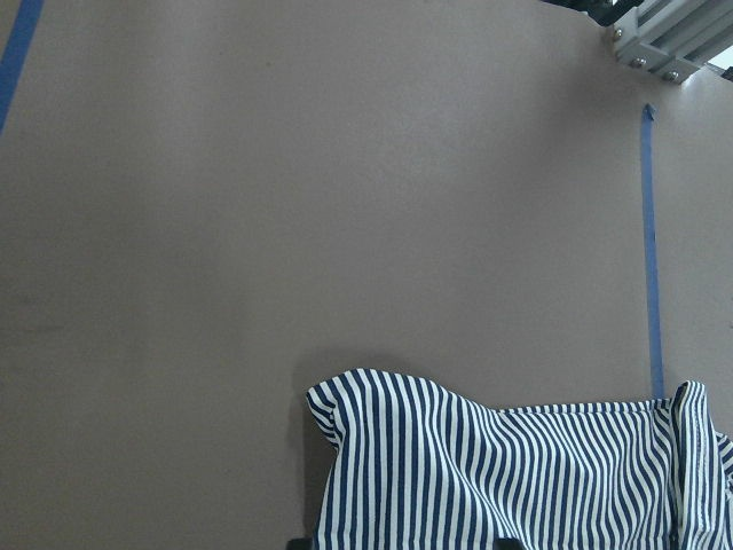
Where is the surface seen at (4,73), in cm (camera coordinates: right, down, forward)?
(-17.8, -10.0, 25.9)

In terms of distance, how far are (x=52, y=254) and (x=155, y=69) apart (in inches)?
4.43

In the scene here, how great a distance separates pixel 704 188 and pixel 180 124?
1.236 ft

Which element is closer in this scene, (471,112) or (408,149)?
(408,149)

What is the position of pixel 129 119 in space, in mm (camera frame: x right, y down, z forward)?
(-122, -82, 274)

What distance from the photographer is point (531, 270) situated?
1.098 feet

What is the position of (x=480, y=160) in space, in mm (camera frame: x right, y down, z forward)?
(73, -75, 341)

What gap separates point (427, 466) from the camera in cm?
25.5

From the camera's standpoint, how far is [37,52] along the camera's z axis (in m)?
0.267

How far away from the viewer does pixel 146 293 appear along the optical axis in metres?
0.258

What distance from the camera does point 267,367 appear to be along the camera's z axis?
26.9cm

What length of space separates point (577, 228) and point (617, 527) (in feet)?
0.605

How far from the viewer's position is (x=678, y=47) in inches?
15.08

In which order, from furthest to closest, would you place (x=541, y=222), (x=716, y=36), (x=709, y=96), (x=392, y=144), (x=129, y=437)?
(x=709, y=96), (x=716, y=36), (x=541, y=222), (x=392, y=144), (x=129, y=437)

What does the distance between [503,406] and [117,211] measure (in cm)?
23.2

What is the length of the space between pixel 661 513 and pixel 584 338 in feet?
0.373

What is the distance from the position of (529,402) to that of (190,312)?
0.198 metres

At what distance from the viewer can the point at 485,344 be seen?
31.2 cm

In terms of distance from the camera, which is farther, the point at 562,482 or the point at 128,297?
the point at 562,482

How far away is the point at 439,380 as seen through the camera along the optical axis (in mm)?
297

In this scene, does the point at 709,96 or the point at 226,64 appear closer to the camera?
the point at 226,64

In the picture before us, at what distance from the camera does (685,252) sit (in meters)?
0.382

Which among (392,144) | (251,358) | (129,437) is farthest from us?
(392,144)
